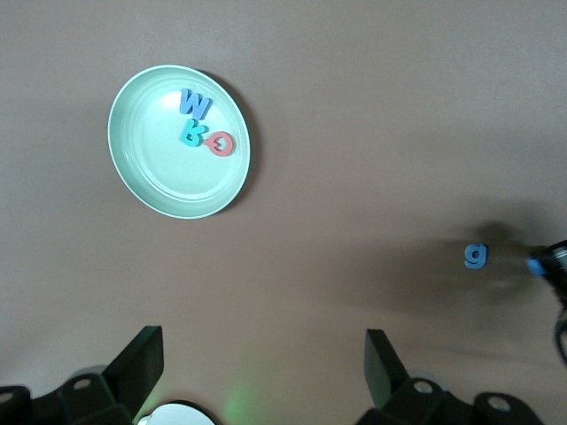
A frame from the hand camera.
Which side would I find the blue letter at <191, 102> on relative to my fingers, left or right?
Left.

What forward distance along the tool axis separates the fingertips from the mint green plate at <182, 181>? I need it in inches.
12.9 in.

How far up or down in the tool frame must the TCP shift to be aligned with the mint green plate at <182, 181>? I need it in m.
Up: 0.084 m.

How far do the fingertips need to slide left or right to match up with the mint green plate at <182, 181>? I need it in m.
Left: 0.137 m.

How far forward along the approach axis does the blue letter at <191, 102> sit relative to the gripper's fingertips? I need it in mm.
292 mm.

